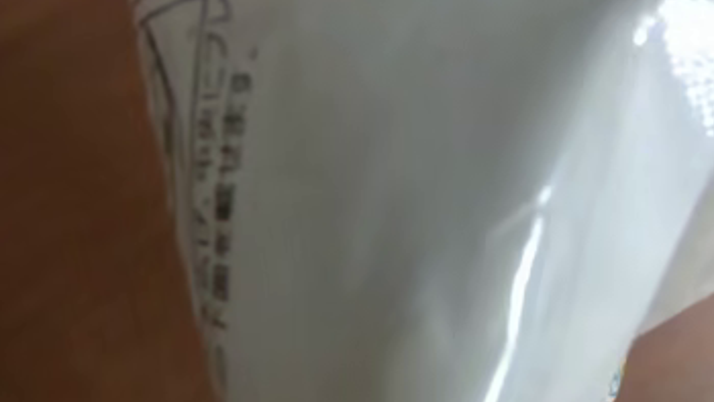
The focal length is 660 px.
[request] Has pixel [47, 376] got more than 180 millimetres of space between it and the camera? Answer yes or no.
[reply] yes
[request] How far from the camera would you say pixel [135, 164] is? A rough figure will do. Spell it out.
[reply] three hundred eighty-seven millimetres
[request] Find the depth of pixel [135, 241]. A rough figure will do. Spell it out.
[reply] three hundred eighty-seven millimetres
[request] Depth estimate for pixel [43, 113], please. A rough figure will do. Spell it out.
[reply] three hundred eighty-eight millimetres
